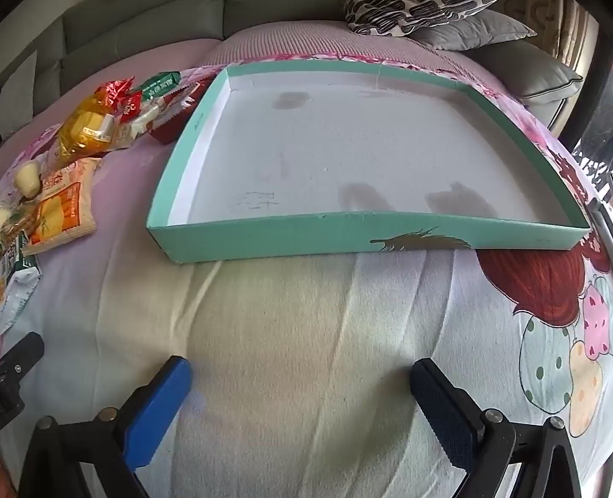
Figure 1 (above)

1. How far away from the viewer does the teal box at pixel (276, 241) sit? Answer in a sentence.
The teal box at pixel (276, 241) sits 0.12 meters from the camera.
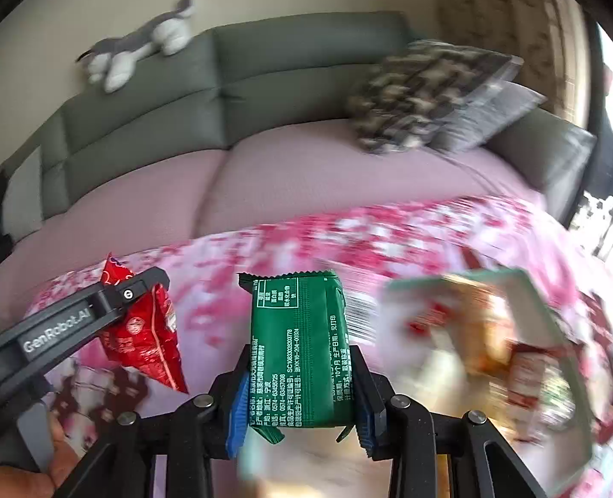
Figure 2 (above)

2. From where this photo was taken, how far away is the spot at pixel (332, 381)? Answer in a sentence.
Looking through the camera, the spot at pixel (332, 381) is about 0.09 meters away.
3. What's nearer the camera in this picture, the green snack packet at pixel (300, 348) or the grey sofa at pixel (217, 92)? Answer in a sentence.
Comparing how far the green snack packet at pixel (300, 348) and the grey sofa at pixel (217, 92) are from the camera, the nearer is the green snack packet.
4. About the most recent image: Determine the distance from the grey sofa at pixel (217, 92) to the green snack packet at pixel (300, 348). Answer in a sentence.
The estimated distance from the green snack packet at pixel (300, 348) to the grey sofa at pixel (217, 92) is 1.00 meters.
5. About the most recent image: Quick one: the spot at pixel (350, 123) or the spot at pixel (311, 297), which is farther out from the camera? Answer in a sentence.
When the spot at pixel (311, 297) and the spot at pixel (350, 123) are compared by camera distance, the farther is the spot at pixel (350, 123).
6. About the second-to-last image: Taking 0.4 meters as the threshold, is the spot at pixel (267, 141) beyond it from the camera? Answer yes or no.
no
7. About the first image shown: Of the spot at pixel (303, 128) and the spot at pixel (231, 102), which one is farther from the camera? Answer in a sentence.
Out of the spot at pixel (231, 102) and the spot at pixel (303, 128), the one further from the camera is the spot at pixel (231, 102).
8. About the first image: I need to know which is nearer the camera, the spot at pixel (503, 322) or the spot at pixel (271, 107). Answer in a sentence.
Measured from the camera, the closer of the spot at pixel (503, 322) and the spot at pixel (271, 107) is the spot at pixel (503, 322).
